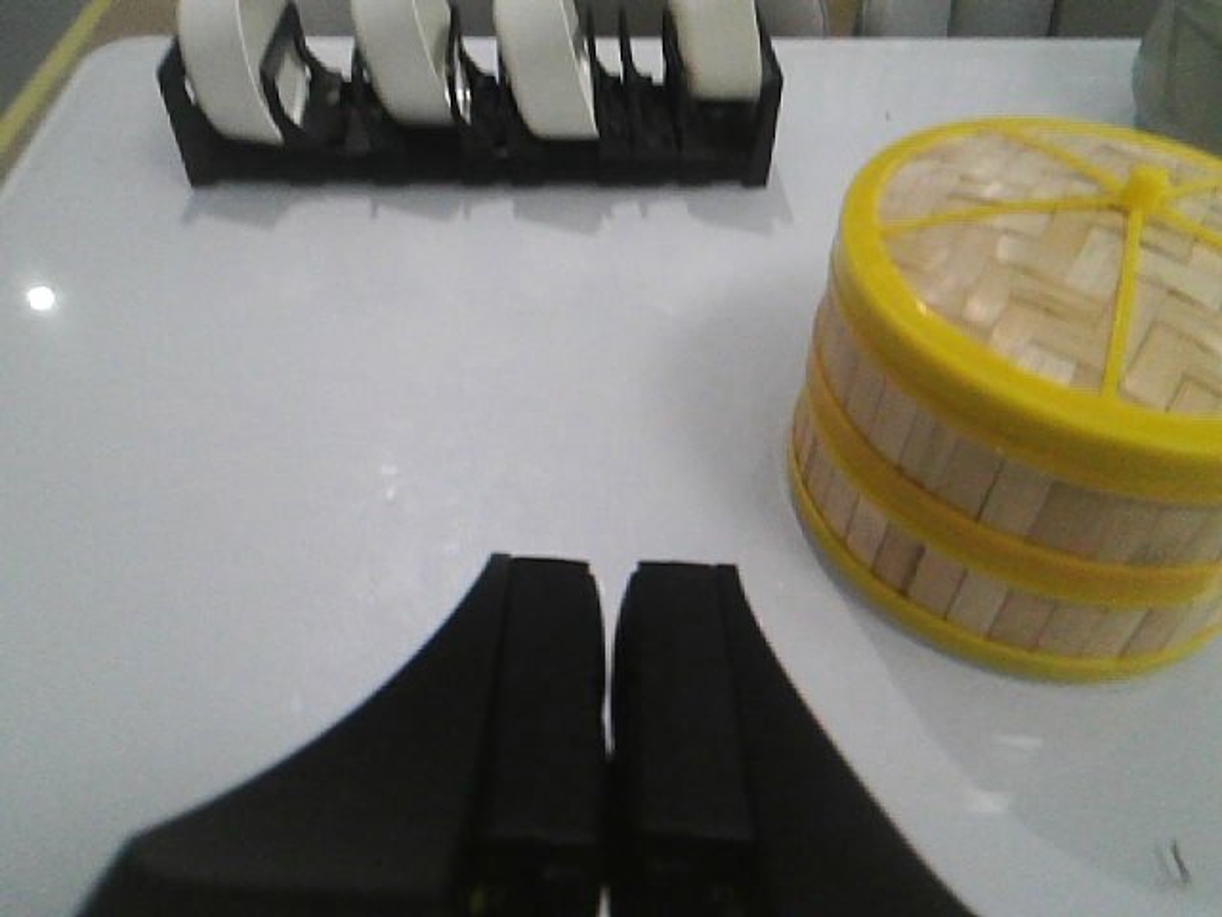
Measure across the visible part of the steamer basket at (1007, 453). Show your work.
Actual size ≈ 25.5 cm
Edge pixels: (1006, 121), (1006, 667)
Size in the image = 667 - 121 = 546 px
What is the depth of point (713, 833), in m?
0.073
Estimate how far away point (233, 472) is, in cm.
47.0
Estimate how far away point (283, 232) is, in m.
0.620
